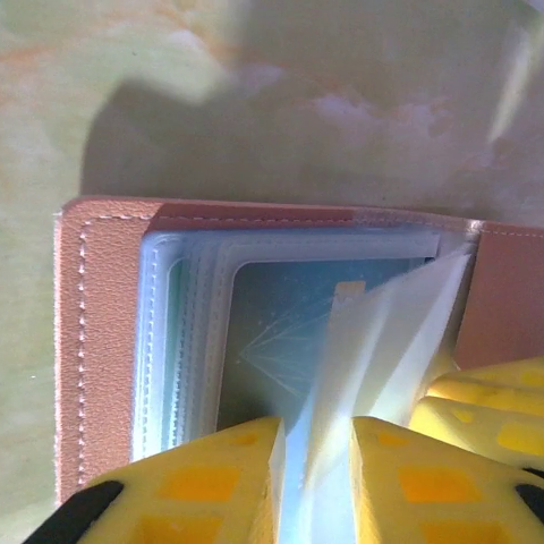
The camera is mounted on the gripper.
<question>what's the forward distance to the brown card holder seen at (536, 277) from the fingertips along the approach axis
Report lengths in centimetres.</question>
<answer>around 5.1 centimetres</answer>
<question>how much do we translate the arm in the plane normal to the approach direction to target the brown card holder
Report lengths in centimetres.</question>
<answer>right by 6.7 centimetres / up by 0.4 centimetres</answer>
